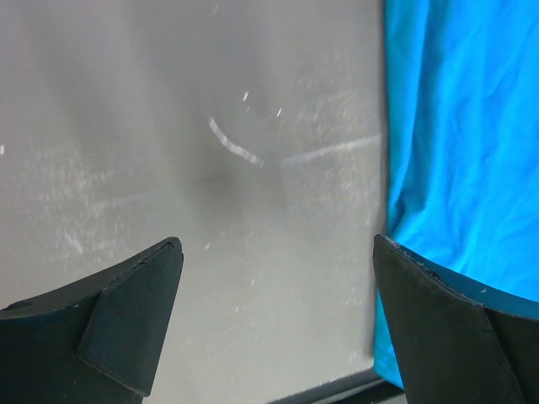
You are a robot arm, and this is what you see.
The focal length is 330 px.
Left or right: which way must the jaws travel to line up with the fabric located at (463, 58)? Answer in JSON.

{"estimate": "right"}

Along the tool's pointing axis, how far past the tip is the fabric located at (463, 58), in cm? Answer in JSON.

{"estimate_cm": 10.1}

